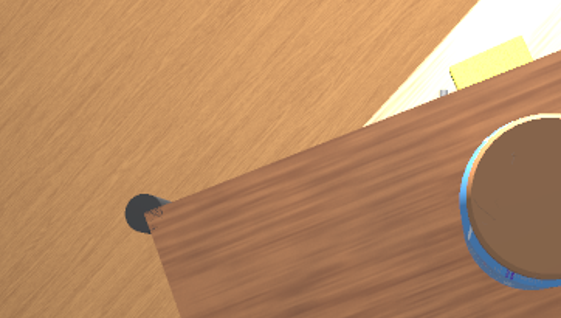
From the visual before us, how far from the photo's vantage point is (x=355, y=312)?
52.3cm

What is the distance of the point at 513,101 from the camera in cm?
52.2

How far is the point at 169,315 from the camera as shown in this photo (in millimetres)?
1838

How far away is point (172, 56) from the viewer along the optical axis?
190.9 centimetres
